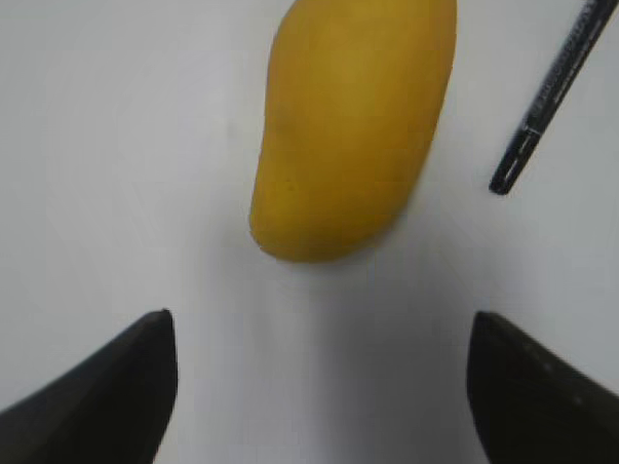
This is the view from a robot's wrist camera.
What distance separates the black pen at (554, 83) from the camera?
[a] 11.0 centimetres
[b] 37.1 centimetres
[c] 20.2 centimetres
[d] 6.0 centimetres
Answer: c
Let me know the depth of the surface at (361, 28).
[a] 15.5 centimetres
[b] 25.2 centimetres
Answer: a
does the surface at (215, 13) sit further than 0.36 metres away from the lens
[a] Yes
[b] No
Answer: b
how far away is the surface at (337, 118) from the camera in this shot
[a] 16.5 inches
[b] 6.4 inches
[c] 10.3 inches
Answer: b
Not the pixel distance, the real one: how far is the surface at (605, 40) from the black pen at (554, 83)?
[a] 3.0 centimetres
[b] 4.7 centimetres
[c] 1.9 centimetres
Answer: a
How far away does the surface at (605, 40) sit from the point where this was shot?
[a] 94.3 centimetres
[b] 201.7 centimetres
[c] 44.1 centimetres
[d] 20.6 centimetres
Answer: d
